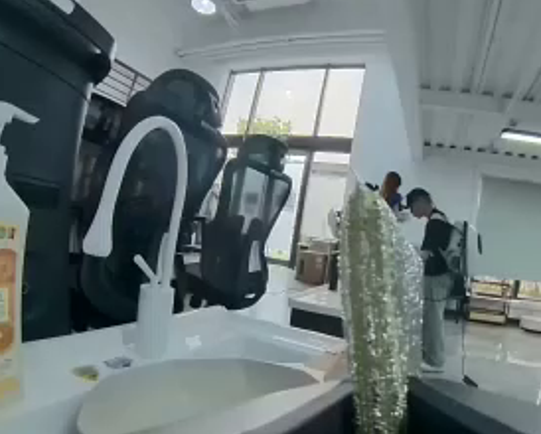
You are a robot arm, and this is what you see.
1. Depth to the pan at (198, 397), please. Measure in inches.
17.4 in.
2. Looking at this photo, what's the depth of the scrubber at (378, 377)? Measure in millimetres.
79 mm.
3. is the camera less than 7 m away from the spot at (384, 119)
Yes.
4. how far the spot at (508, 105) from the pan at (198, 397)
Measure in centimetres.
379.7 cm.
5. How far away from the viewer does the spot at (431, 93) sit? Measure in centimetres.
302.8 cm.
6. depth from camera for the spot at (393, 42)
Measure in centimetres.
215.2 cm.
